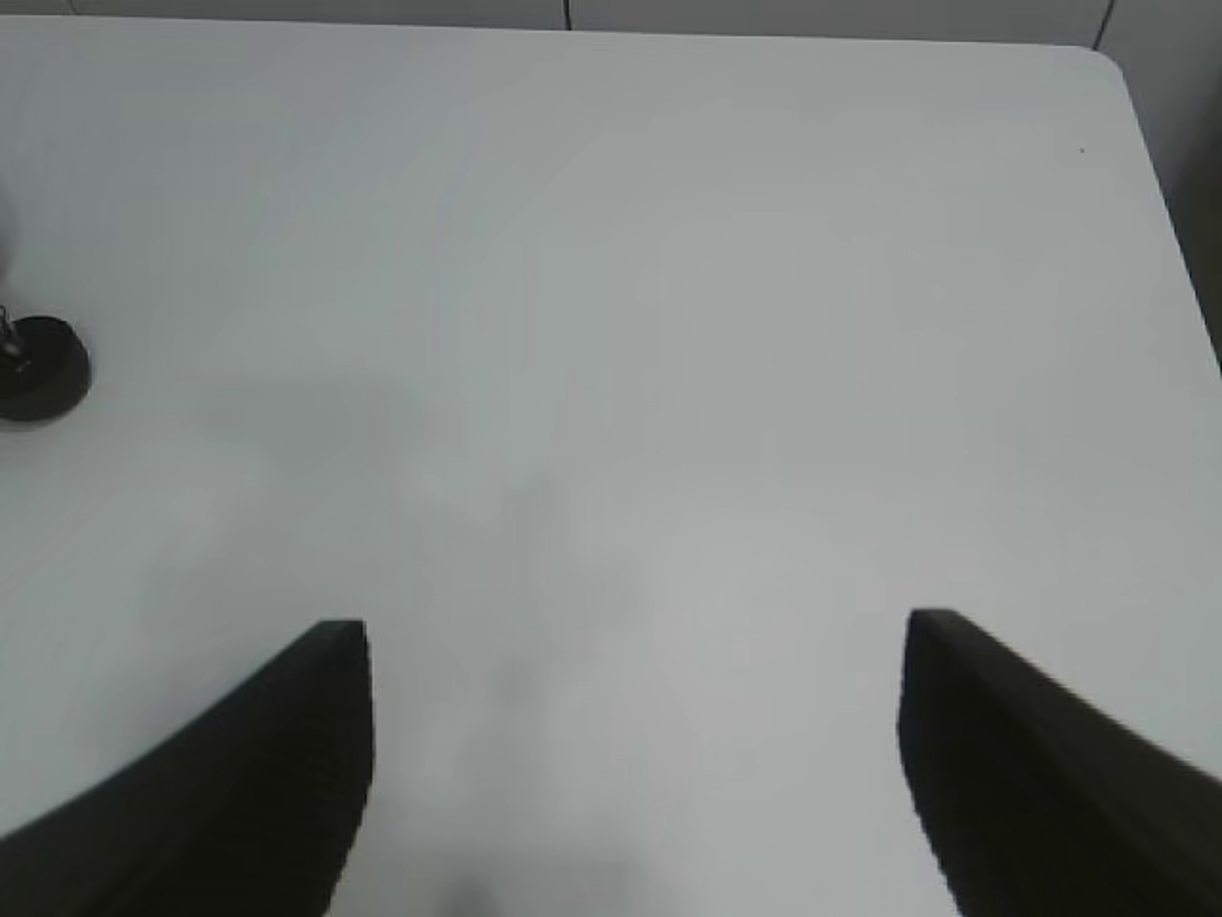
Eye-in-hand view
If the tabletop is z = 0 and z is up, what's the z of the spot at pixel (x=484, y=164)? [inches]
0.0 inches
